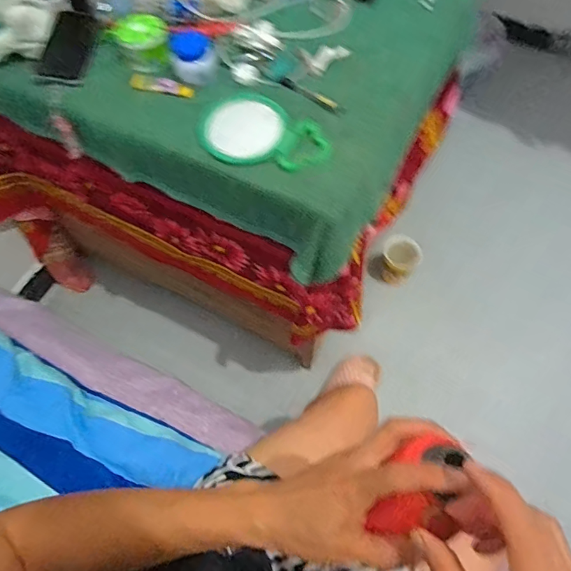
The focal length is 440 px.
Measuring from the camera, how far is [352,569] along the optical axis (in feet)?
1.641

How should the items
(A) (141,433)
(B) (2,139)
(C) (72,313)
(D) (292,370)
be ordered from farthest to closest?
1. (C) (72,313)
2. (D) (292,370)
3. (B) (2,139)
4. (A) (141,433)

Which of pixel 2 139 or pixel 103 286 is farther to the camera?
pixel 103 286

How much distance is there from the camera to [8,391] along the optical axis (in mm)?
618

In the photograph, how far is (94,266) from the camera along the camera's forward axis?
131.4 centimetres

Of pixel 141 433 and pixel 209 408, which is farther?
pixel 209 408

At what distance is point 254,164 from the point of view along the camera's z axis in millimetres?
581

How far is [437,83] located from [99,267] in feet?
3.398

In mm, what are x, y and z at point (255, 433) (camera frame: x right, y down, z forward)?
(-47, 232, 685)

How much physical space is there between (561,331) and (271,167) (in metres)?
1.526

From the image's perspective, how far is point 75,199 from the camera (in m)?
0.977

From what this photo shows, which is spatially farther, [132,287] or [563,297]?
[563,297]

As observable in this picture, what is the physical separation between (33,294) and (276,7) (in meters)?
1.022

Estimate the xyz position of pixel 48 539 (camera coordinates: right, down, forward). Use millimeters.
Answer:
(-161, 173, 296)

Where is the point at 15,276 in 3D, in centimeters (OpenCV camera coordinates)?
(-73.5, -2.5, 118.5)

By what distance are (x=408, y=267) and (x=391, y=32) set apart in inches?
25.49

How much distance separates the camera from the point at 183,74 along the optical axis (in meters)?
0.626

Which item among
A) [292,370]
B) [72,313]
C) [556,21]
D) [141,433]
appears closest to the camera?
[141,433]

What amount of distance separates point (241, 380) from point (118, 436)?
0.604m

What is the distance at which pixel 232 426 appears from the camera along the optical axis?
0.685 meters

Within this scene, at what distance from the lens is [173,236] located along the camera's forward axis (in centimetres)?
83.4

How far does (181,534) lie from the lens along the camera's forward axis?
311 mm

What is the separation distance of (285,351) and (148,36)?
0.795m
